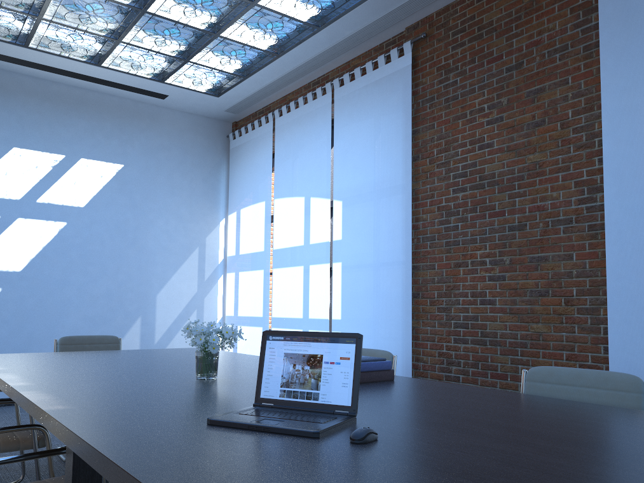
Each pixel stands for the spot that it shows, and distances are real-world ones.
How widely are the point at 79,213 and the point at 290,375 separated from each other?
6143 millimetres

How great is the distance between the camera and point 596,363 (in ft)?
12.7

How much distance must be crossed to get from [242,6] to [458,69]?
2105mm

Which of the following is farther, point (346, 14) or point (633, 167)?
point (346, 14)

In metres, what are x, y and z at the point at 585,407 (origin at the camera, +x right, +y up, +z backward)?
(1.00, -0.63, -2.11)

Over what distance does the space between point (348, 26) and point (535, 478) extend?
526 centimetres

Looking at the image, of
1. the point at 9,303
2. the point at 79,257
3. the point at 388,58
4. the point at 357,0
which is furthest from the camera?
the point at 79,257

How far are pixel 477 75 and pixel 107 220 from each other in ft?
16.4

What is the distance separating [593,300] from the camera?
12.9 ft

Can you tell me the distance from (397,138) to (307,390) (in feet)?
13.4

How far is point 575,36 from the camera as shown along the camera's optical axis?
425cm

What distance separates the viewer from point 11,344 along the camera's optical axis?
662 cm

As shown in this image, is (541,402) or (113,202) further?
(113,202)

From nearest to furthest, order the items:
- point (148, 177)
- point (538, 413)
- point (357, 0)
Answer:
point (538, 413)
point (357, 0)
point (148, 177)

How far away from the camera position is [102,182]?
7.44 metres

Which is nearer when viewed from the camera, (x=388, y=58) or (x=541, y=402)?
(x=541, y=402)

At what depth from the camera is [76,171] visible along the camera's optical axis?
7.26m

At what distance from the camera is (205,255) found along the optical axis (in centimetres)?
821

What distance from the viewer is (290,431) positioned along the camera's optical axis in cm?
158

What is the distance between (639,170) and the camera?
12.2 ft

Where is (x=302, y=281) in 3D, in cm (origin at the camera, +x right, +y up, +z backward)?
(-23, -47, -670)

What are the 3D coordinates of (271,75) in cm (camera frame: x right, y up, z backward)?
(-62, 202, -692)

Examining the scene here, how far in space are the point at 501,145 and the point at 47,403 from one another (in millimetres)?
3881
